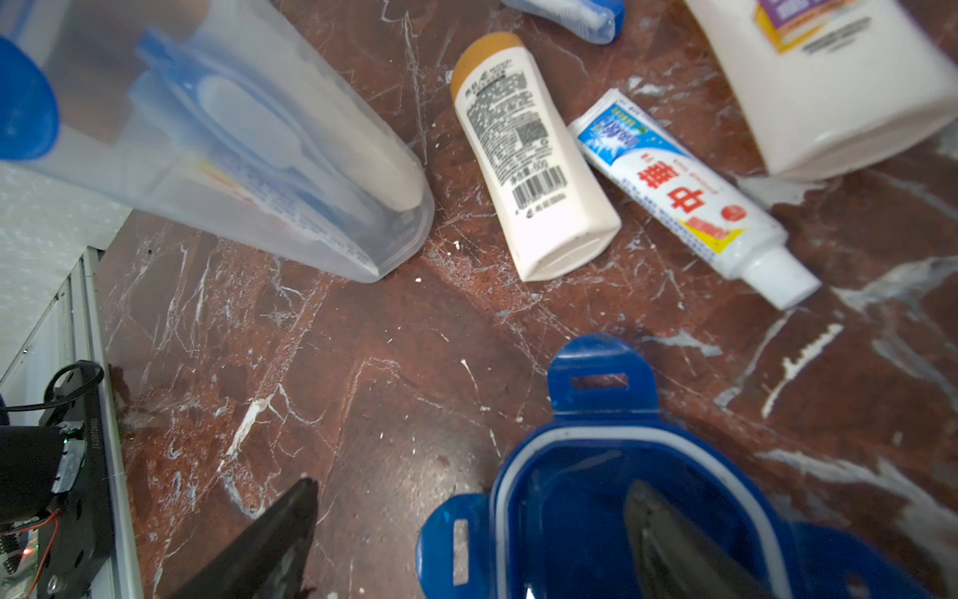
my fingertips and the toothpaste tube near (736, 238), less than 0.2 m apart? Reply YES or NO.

YES

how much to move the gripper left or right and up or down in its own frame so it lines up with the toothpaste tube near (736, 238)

0.076 m right, then 0.060 m up

